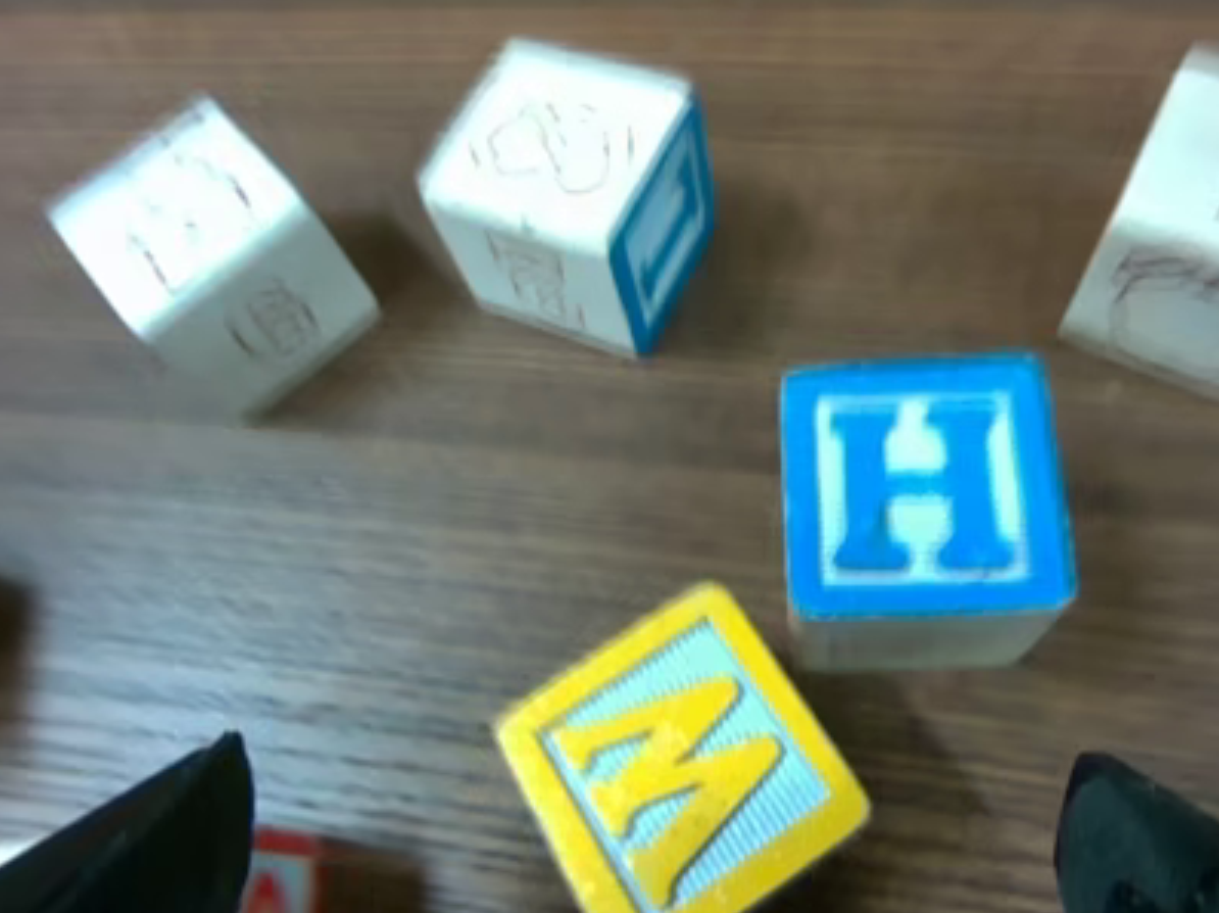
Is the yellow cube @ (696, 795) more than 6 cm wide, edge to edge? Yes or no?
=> no
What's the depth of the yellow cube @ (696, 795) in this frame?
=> 0.108 m
